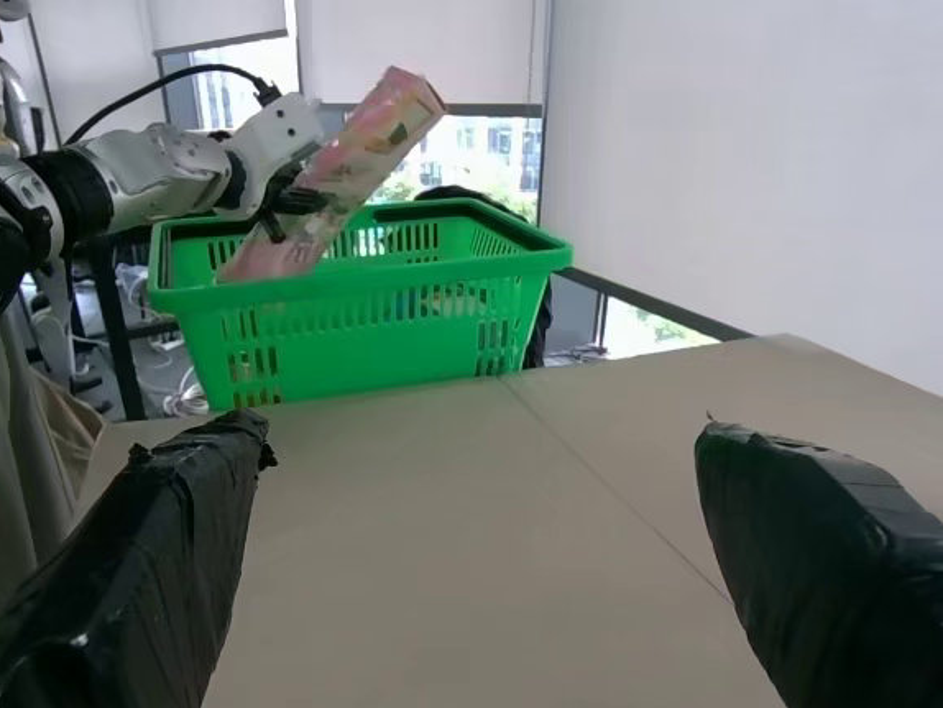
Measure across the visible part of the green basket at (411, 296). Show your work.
Physical size ≈ 34.8 cm
Edges: (175, 317), (546, 285)
Size in pixels = √((546 − 175)² + (317 − 285)²) = 372 px
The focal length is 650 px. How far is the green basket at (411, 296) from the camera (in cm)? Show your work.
Distance from the camera = focal length × physical size ÷ size in pixels = 650 × 34.8 ÷ 372 = 60.8 cm
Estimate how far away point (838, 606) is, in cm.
6.7
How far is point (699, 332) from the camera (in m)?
0.972
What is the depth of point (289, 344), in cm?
58.0
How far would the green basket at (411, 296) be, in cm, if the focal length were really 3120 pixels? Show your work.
Distance from the camera = focal length × physical size ÷ size in pixels = 3120 × 34.8 ÷ 372 = 291.9 cm
